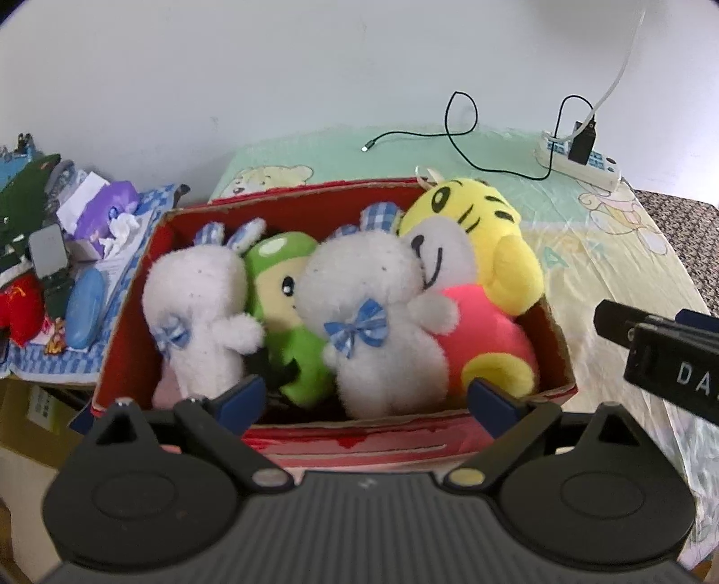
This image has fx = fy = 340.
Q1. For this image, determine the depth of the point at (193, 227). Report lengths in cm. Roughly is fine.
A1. 27

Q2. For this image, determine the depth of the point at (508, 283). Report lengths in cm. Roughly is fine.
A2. 18

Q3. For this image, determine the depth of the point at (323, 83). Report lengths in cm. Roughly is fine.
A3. 50

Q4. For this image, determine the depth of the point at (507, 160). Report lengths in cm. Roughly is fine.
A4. 52

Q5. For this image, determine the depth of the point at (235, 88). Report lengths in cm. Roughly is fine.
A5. 48

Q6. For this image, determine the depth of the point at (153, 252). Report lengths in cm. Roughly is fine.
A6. 23

